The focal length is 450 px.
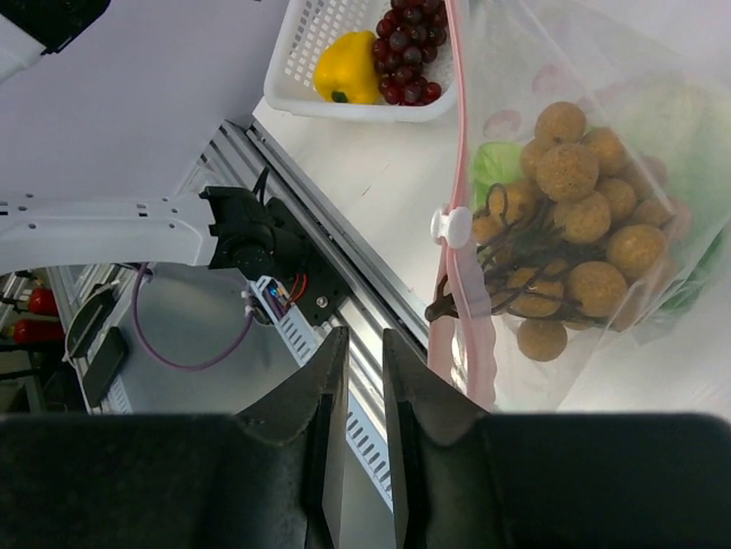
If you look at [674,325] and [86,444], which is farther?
[674,325]

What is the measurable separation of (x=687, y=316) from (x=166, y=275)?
2.394ft

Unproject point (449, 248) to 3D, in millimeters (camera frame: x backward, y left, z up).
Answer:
(-166, -29, 11)

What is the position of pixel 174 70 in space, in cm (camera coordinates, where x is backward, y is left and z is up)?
(-64.0, 28.3, 30.2)

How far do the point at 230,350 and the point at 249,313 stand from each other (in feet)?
0.186

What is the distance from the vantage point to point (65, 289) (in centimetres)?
99.0

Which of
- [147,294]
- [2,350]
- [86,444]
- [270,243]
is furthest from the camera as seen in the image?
[2,350]

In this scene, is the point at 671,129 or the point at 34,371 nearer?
the point at 671,129

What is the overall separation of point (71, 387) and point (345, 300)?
239.5cm

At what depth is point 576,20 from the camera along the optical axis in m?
0.434

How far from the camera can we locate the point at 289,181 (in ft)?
2.077

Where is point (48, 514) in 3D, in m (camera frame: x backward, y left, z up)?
(-0.030, 0.022, -0.016)

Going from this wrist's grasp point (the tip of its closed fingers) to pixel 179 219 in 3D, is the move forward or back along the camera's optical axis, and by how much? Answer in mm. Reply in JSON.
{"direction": "forward", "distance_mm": 282}

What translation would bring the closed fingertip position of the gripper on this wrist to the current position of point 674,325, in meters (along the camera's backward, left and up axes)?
(-0.203, -0.244, -0.017)

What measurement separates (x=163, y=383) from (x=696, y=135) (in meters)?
0.755

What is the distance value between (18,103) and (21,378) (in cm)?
237.0

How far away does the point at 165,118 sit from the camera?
0.681 metres

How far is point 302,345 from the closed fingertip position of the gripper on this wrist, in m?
0.428

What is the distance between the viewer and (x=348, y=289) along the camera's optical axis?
53.5 cm

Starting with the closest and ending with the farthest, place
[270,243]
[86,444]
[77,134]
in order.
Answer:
[86,444]
[270,243]
[77,134]

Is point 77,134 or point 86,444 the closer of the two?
point 86,444

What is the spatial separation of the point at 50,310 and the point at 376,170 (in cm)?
240.5

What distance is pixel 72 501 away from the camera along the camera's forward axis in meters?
0.031

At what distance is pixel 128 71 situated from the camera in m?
0.607

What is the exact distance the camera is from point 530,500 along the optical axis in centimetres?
3.1

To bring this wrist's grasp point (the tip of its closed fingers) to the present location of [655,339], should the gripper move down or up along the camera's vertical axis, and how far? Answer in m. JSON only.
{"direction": "down", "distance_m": 0.029}

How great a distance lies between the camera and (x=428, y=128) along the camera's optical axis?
51.0 centimetres
